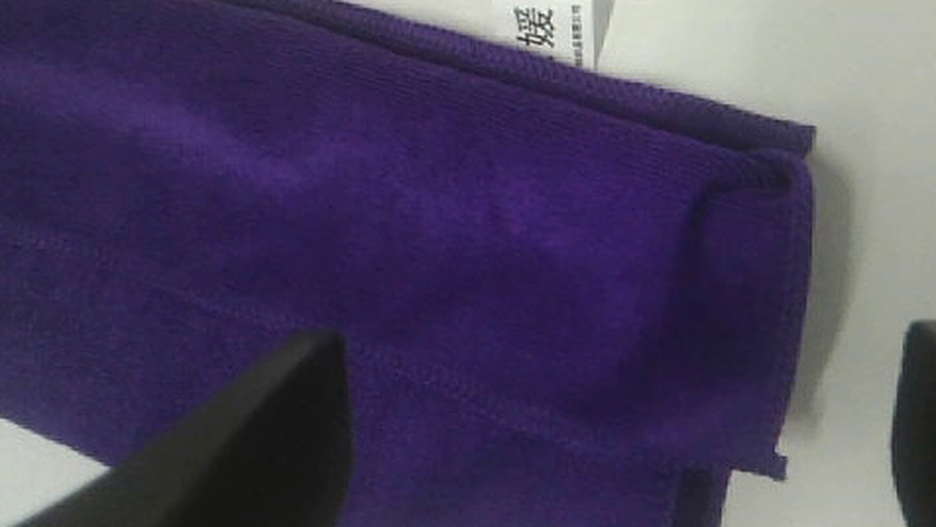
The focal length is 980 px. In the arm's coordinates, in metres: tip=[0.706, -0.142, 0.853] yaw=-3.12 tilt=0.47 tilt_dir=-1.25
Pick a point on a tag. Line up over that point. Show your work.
Tag: at (553, 26)
Where the gripper would land: (668, 322)
Offset right in the image ≈ -0.030 m
Offset up in the image ≈ 0.068 m
Image right, in the arm's axes = (cos(yaw), sin(yaw)) = (cos(-3.12), sin(-3.12)) = (-1.000, -0.022)
Image up, in the arm's axes = (-sin(yaw), cos(yaw)) = (0.022, -1.000)
Move = offset right · image right + offset up · image up = -0.030 · (-1.000, -0.022) + 0.068 · (0.022, -1.000) = (0.031, -0.067) m
Target = tip + move = (0.706, -0.142) + (0.031, -0.067) = (0.737, -0.209) m
Length of the move = √(0.031² + (-0.067)²) = 0.074 m
Lined up already (within 0.02 m)? 0.074 ≥ 0.02, so no
